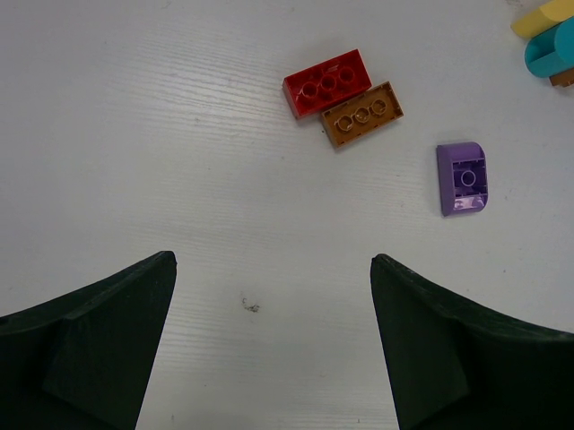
### Would the red plastic brick seen at column 324, row 85 make it through a 6 cm-wide passage? (yes/no)
yes

### what depth is the red plastic brick seen at column 324, row 85 at
Maybe 27.6 cm.

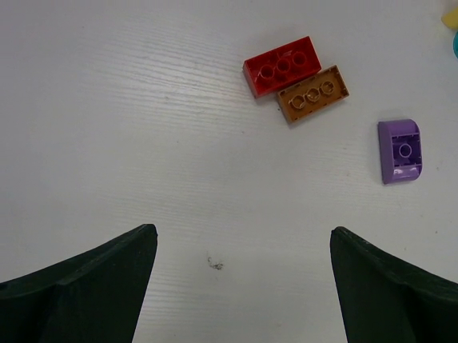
### Would the purple brick seen at column 400, row 139 make it through a 7.3 cm-wide passage? (yes/no)
yes

### what depth is the purple brick seen at column 400, row 139 at
Maybe 30.0 cm.

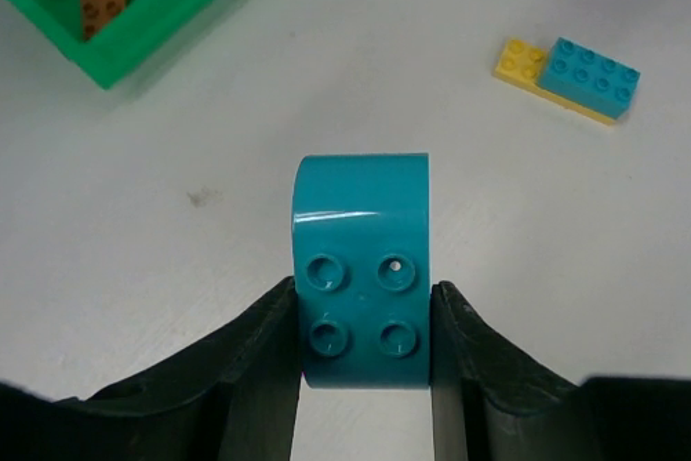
### Would the teal rounded lego seen at column 359, row 209 make it through a 7 cm-wide passage? (yes/no)
yes

### what depth is the teal rounded lego seen at column 359, row 209 at
Maybe 12.3 cm.

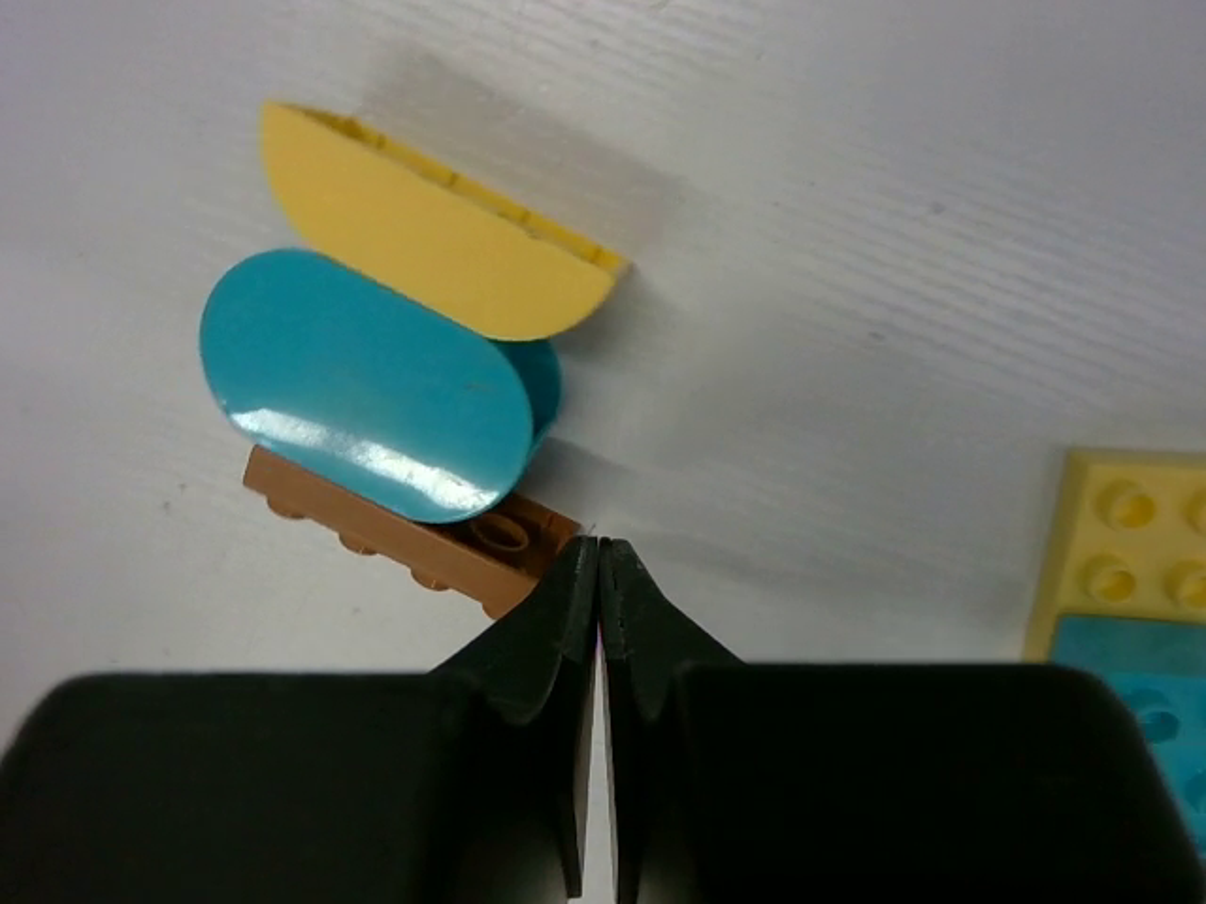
### what depth is the brown lego seen at column 492, row 556 at
Maybe 14.5 cm.

